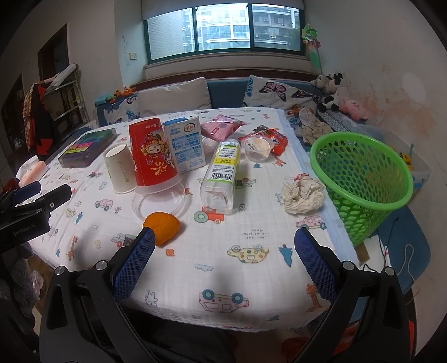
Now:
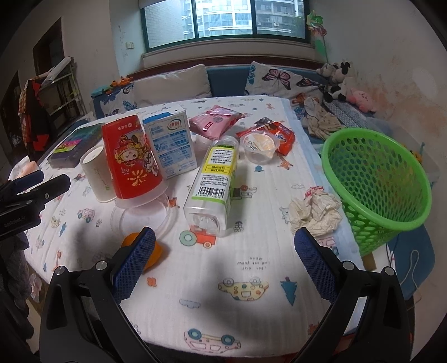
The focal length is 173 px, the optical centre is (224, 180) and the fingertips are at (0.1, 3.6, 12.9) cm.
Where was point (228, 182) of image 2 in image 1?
[234, 171]
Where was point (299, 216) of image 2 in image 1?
[290, 195]
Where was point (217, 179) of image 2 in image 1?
[225, 167]
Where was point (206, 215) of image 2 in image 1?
[217, 194]
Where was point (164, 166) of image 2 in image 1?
[179, 162]
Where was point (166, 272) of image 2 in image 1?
[182, 244]
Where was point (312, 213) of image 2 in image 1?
[301, 193]
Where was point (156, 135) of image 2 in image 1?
[175, 135]
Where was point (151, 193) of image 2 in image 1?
[169, 182]
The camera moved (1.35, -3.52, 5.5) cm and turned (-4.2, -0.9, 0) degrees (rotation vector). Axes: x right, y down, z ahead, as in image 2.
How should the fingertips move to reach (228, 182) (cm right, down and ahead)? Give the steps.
In image 1: (234, 171)
Lens distortion: small
Corrected for the turn = (234, 171) rotated by (4.2, 0.9, 0) degrees = (237, 158)
Disparity in y = 158 - 182 = -24 px
Pixels from centre = 158 - 180 = -22 px
Depth = (focal length * move down - pixels from centre * move ahead) / disparity = (173 * (-3.52) - (-22) * 5.5) / (-24) = (-608.96 - (-121)) / (-24) = -487.96 / (-24) = 20.3 cm
Right of the camera = (x - centre x) * depth / focal length = (228 - 224) * 20.3 / 173 = 0.5 cm
Down from the camera = (y - centre y) * depth / focal length = (182 - 180) * 20.3 / 173 = 0.2 cm
From the fingertips = (right, down, depth) - fingertips = (0.5, 0.2, 20.3) - (0.1, 3.6, 12.9) = (0.4, -3.4, 7.4) cm
Between the fingers? no
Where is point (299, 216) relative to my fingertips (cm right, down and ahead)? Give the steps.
In image 1: (290, 195)
Lens distortion: small
Corrected for the turn = (290, 195) rotated by (4.2, 0.9, 0) degrees = (293, 182)
Disparity in y = 182 - 216 = -34 px
Pixels from centre = 182 - 180 = 2 px
Depth = (focal length * move down - pixels from centre * move ahead) / disparity = (173 * (-3.52) - 2 * 5.5) / (-34) = (-608.96 - 11) / (-34) = -619.96 / (-34) = 18.2 cm
Right of the camera ~ 8.5 cm
Down from the camera ~ 4.1 cm
From the fingertips = (right, down, depth) - fingertips = (8.5, 4.1, 18.2) - (0.1, 3.6, 12.9) = (8.4, 0.5, 5.3) cm
Between the fingers? no
